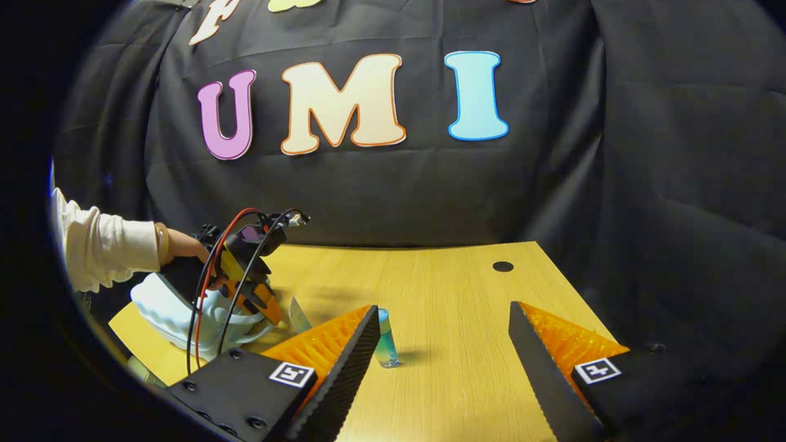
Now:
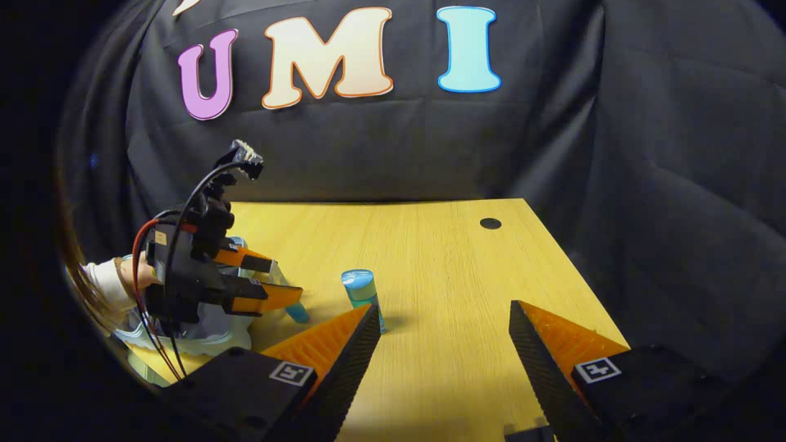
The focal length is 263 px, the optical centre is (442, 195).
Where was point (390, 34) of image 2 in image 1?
[401, 82]
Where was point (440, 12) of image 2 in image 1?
[447, 58]
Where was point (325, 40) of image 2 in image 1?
[339, 87]
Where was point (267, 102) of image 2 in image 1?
[286, 148]
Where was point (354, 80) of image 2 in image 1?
[369, 129]
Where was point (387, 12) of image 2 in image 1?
[397, 59]
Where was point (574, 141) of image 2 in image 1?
[582, 181]
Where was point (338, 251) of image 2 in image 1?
[355, 292]
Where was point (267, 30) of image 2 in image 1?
[284, 74]
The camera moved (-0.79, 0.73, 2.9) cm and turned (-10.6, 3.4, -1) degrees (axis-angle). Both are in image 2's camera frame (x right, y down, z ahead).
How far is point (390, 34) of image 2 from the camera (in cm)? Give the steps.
Match in image 1: (401, 82)
Lens distortion: too large to triangulate
Depth by eye ~ 59.1 cm
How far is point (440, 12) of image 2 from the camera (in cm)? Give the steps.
Match in image 1: (447, 58)
Lens distortion: too large to triangulate
Depth by eye ~ 58.3 cm
